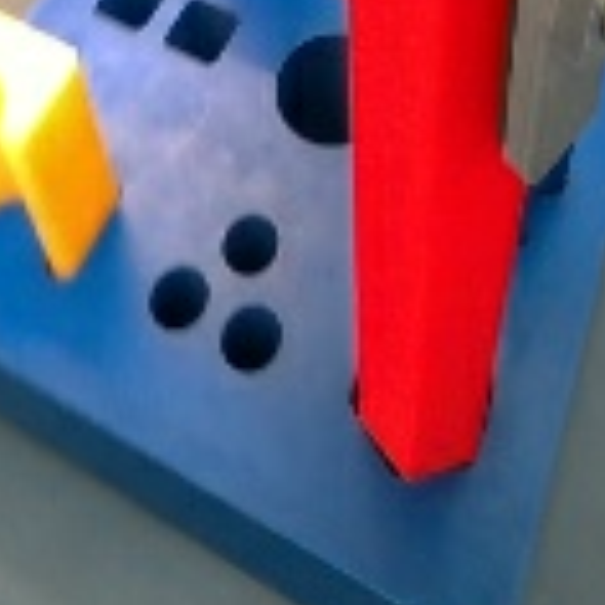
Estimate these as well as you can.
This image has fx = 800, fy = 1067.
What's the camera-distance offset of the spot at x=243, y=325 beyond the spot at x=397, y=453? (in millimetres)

41

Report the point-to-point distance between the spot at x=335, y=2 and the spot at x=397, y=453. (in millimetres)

150

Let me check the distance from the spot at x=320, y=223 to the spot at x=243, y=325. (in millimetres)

36

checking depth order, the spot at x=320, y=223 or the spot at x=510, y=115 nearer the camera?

spot at x=510, y=115

